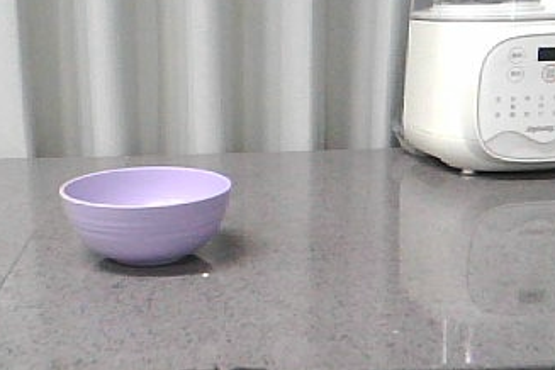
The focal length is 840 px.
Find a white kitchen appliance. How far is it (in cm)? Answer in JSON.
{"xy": [510, 53], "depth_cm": 86.1}
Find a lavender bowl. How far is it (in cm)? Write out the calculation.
Location: (145, 214)
Opposite edges: (68, 216), (223, 216)
Apparent size = 223 - 68 = 155 px
True size ≈ 11.5 cm
Depth = focal length × true size / apparent size = 840 × 11.5 / 155 = 62.3 cm
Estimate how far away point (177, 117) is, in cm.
109.1
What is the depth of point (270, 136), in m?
1.100
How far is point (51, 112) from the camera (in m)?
1.081
